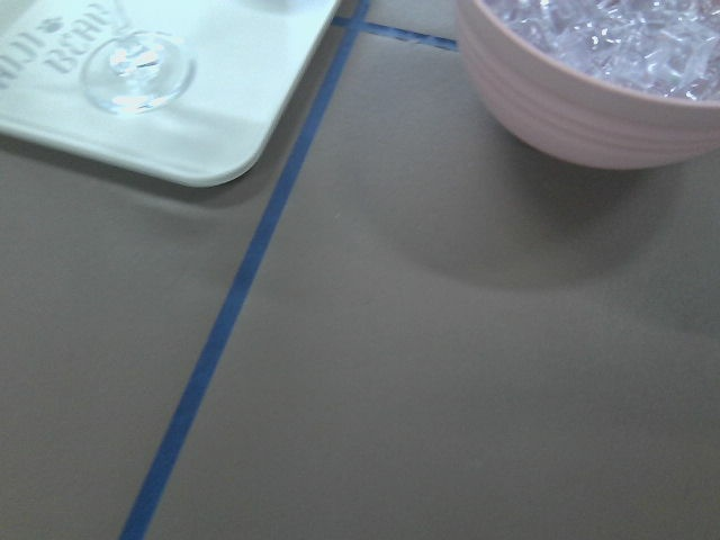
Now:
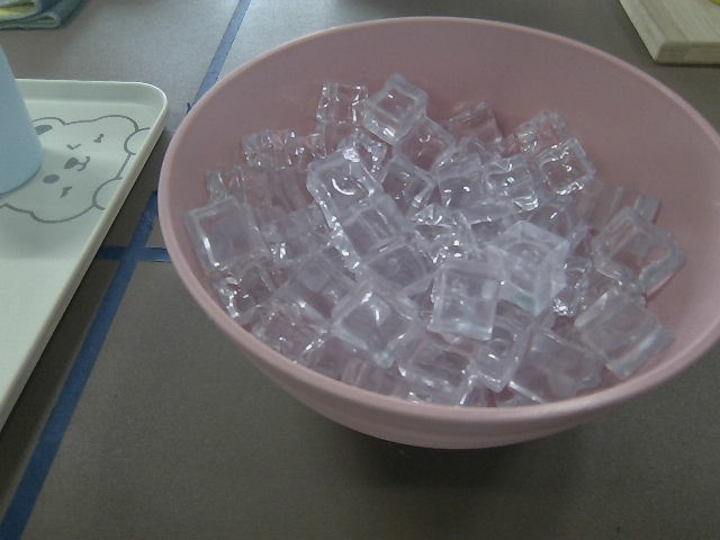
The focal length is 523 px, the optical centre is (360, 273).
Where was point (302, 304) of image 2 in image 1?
moved
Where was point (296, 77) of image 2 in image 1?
out of view
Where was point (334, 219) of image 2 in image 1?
moved
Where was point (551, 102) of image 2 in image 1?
out of view
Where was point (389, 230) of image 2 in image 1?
moved
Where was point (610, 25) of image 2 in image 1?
out of view
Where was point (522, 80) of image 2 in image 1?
out of view
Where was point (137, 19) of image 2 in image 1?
out of view
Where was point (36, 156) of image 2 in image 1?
out of view
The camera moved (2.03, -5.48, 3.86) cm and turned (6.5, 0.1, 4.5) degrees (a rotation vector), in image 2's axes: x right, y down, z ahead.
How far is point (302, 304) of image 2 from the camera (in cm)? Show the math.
Match in image 1: it moved, so can't triangulate
Estimated depth ≈ 17.9 cm
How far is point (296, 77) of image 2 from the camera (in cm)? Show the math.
Match in image 1: out of view, so can't triangulate
Estimated depth ≈ 24.1 cm
